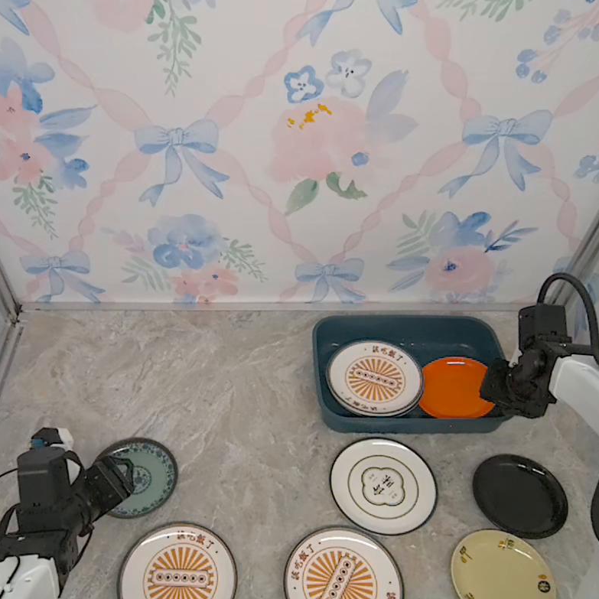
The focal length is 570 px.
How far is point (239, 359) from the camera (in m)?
1.140
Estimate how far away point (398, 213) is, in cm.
109.9
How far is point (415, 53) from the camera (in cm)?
87.5
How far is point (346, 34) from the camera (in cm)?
85.8
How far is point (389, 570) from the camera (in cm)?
86.9
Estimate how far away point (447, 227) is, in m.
1.124
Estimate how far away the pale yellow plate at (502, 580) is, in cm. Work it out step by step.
True size ≈ 15.1 cm
Opposite edges: (452, 580), (552, 580)
Apparent size = 552 − 452 = 100 px
Depth = focal length × true size / apparent size = 570 × 15.1 / 100 = 86.1 cm
